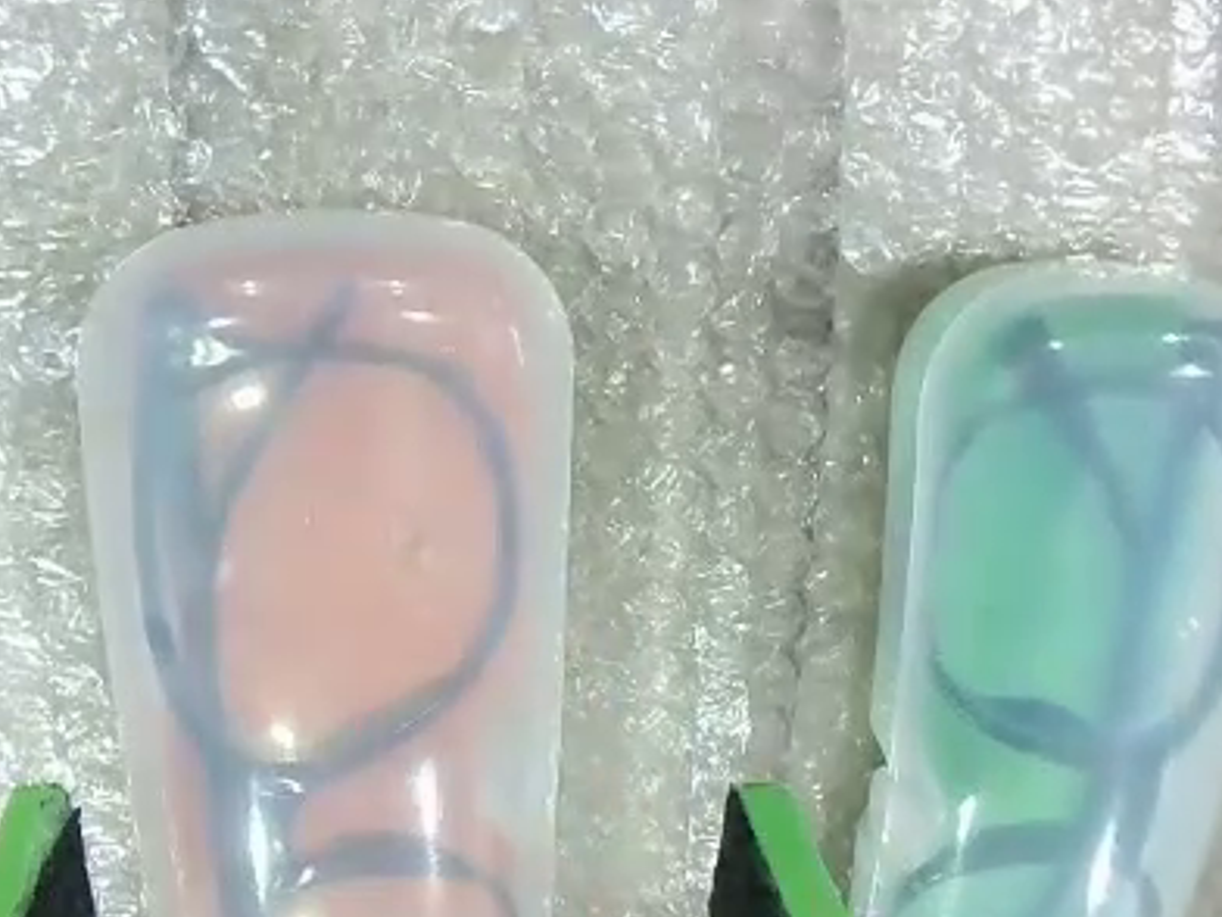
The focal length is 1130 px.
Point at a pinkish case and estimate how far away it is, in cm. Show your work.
Position in the image: (325, 690)
Edges: (120, 711), (559, 711)
Size in pixels = 559 − 120 = 439 px
Physical size ≈ 7.0 cm
Distance = focal length × physical size / size in pixels = 1130 × 7.0 / 439 = 18.0 cm
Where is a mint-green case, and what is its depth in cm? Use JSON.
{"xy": [1077, 597], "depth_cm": 14.8}
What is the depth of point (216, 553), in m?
0.165
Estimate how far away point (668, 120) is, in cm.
14.6
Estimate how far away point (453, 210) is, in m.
0.150
